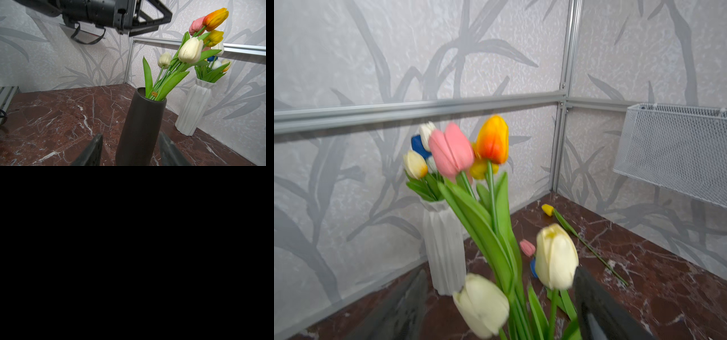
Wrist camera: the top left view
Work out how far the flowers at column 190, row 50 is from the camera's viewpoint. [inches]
It's roughly 6.6in from the lens.
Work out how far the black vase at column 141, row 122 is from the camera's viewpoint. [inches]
It's roughly 7.6in from the lens.
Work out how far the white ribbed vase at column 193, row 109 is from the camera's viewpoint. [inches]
It's roughly 15.4in from the lens.
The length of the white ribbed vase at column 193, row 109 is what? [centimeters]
About 23.8cm.
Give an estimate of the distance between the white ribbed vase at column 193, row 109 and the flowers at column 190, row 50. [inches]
Somewhere around 12.5in.
